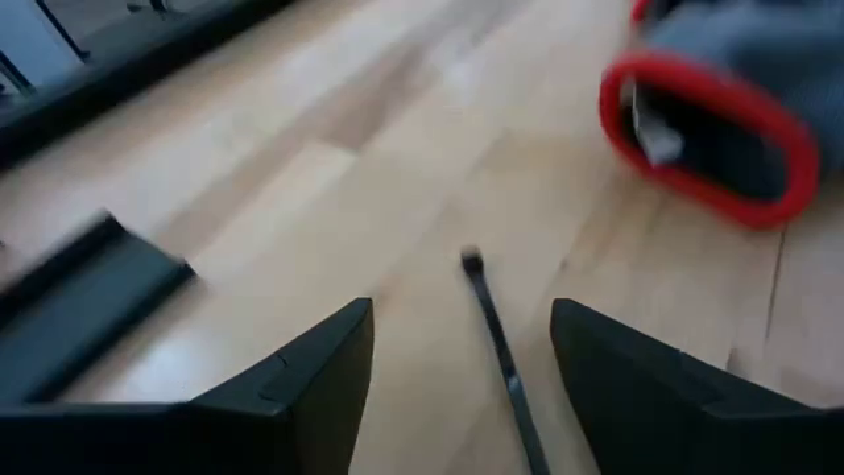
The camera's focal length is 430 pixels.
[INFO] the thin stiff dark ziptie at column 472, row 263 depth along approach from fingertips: 3.5 centimeters
